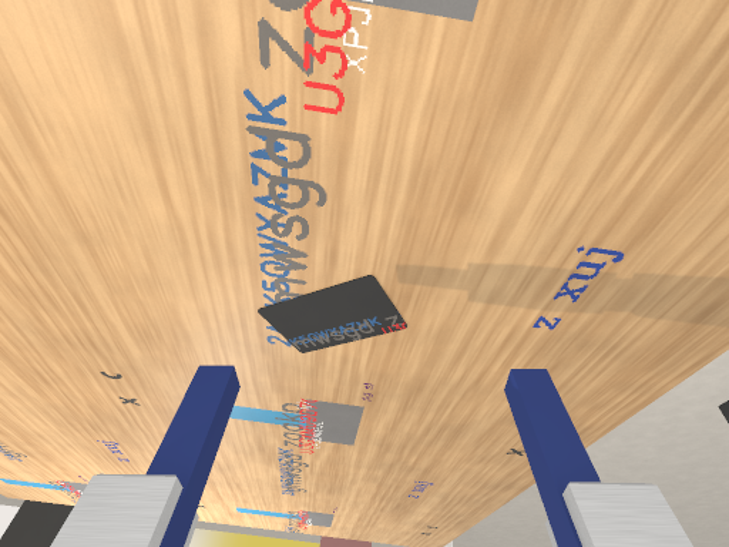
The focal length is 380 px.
How far does the camera sit from the card located at x=335, y=315?
(A) 17.3 inches
(B) 9.7 inches
=> B
Tell me how far into the scene point x=239, y=496 sits, measured from the camera.
(A) 40.6 inches
(B) 22.7 inches
=> B
Give the range difference of point x=614, y=413 relative to point x=716, y=4.
(A) 3.8 inches
(B) 7.4 inches
(C) 14.6 inches
(D) 1.9 inches
=> B
Between point x=412, y=150 and point x=12, y=543, which is at greater depth?
(A) point x=412, y=150
(B) point x=12, y=543
=> B
What's the camera depth reading for point x=456, y=167?
(A) 6.6 inches
(B) 4.4 inches
(C) 15.0 inches
(D) 10.0 inches
=> A
Measure how far point x=456, y=167 and the card located at x=335, y=315 are from each other.
(A) 11.3 inches
(B) 4.9 inches
(C) 7.4 inches
=> B
Could you estimate how far point x=43, y=191 is from the camera?
(A) 4.3 inches
(B) 7.7 inches
=> B
